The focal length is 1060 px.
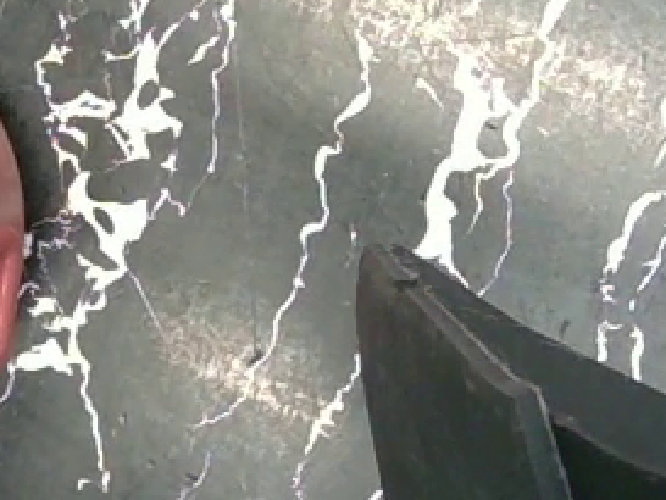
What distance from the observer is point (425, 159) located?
0.33m

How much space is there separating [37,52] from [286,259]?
0.10m

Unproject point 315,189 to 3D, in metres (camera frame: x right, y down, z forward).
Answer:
(-0.006, -0.019, 0.332)

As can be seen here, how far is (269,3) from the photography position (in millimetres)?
325

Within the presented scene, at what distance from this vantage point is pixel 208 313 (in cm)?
33.9

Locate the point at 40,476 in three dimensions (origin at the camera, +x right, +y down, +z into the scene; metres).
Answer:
(-0.098, 0.076, 0.350)

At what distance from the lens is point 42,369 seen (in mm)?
344

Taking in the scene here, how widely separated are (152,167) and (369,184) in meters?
0.07

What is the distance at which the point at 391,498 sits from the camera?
0.448 ft

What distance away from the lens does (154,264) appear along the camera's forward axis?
33.8 cm

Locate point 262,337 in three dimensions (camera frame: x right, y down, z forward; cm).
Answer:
(-2.4, 2.7, 34.0)

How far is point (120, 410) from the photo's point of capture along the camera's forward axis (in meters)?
0.34

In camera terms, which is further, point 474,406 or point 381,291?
point 381,291

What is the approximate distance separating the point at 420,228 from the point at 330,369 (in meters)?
0.05

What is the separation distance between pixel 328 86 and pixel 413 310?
0.22 meters

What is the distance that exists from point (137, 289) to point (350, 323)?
0.07 meters

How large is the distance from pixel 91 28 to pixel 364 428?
15.3 cm

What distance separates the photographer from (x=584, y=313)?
334 millimetres

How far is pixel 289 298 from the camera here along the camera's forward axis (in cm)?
33.7
